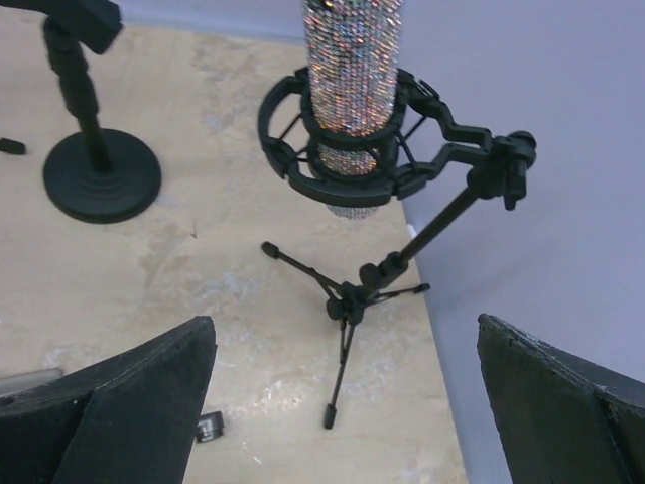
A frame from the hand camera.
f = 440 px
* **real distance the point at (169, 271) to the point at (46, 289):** 10.7 centimeters
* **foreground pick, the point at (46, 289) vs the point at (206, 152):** The point at (46, 289)
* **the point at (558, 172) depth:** 35.4 centimeters
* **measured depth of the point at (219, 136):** 53.5 centimeters
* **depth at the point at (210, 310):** 44.7 centimeters
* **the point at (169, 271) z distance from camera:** 45.2 centimeters
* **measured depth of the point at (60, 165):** 45.3 centimeters
